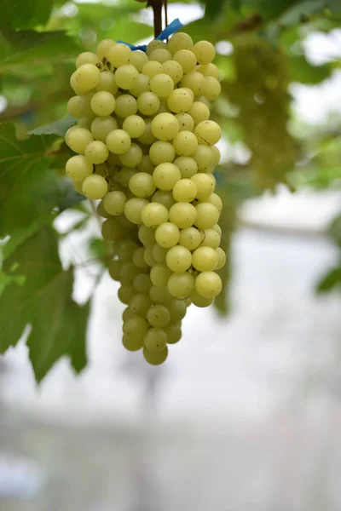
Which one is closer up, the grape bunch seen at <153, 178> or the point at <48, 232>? The grape bunch seen at <153, 178>.
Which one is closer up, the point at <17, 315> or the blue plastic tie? The blue plastic tie.
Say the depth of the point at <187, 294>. Approximately 50.9 centimetres.
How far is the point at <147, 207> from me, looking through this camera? Approximately 51.3 centimetres.
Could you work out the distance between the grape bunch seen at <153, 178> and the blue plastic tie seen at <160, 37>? Approximately 11.1 centimetres.
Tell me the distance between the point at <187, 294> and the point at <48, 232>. Approximately 25.5 centimetres.
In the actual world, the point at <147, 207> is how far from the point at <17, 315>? Approximately 21.0 centimetres.
